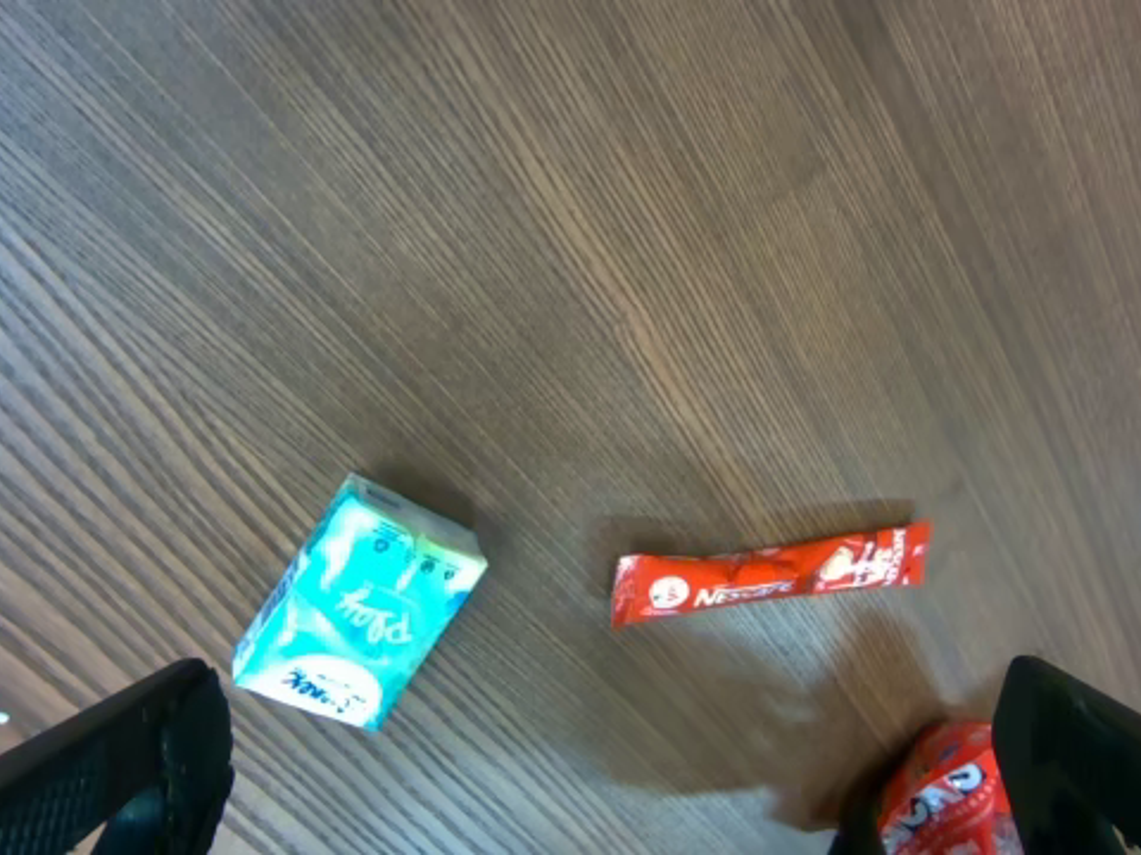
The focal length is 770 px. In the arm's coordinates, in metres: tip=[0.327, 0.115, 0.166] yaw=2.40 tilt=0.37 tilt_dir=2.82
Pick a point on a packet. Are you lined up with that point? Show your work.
Packet: pixel (386, 568)
Going straight down, the gripper lands at: (428, 375)
Offset right in the image: about -0.020 m
Offset up in the image: about -0.055 m
Image right, in the arm's axes = (cos(yaw), sin(yaw)) = (cos(2.40), sin(2.40)) = (-0.737, 0.675)
Image up, in the arm's axes = (-sin(yaw), cos(yaw)) = (-0.675, -0.737)
Move = offset right * image right + offset up * image up = -0.020 * (-0.737, 0.675) + (-0.055) * (-0.675, -0.737) = (0.052, 0.027) m
Target = tip + move = (0.327, 0.115) + (0.052, 0.027) = (0.379, 0.142) m
Length of the move = sqrt(0.052^2 + 0.027^2) = 0.059 m
Lined up (within 0.02 m)? 0.059 >= 0.02, so no
